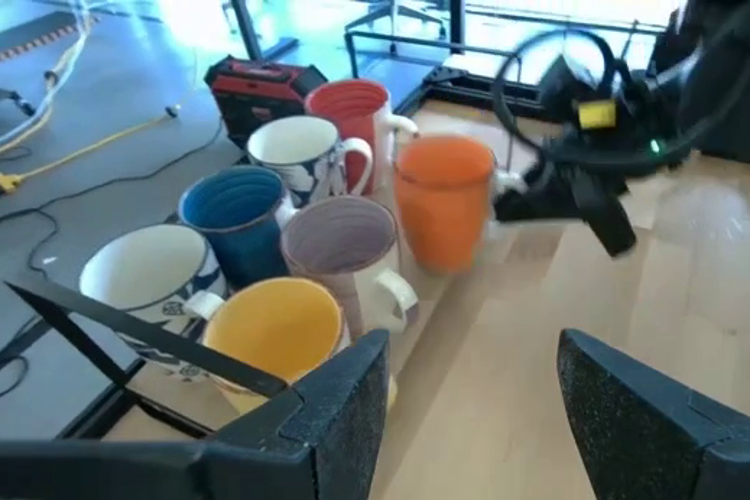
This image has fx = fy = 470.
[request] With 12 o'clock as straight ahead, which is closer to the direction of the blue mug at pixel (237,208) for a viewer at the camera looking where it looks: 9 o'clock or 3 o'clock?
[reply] 9 o'clock.
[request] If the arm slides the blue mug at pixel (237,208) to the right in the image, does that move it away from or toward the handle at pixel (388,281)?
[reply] Toward.
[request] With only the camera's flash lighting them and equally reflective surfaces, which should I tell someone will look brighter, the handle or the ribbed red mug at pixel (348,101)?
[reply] The handle.
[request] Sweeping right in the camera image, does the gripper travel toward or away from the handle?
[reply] Away from.
